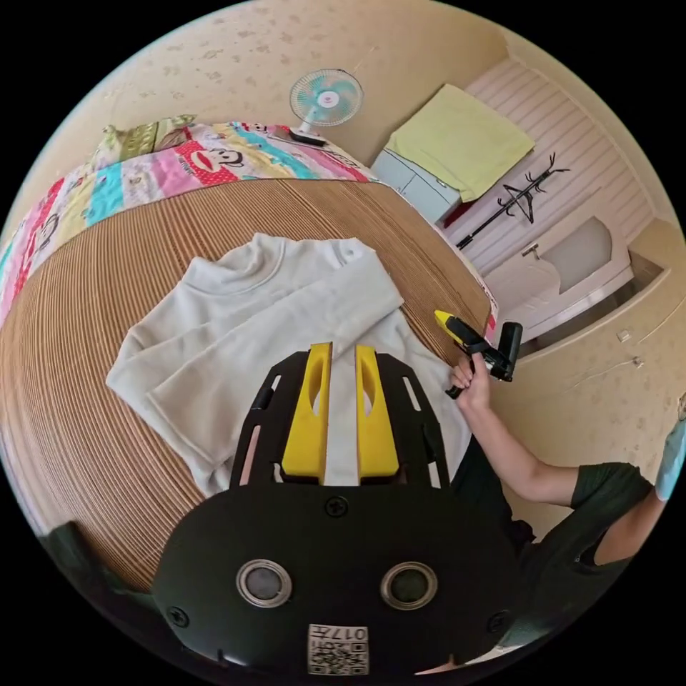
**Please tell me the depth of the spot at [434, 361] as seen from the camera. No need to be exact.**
roughly 49 cm

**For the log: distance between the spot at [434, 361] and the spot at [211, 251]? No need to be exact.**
roughly 59 cm

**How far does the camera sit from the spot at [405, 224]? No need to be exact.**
roughly 80 cm

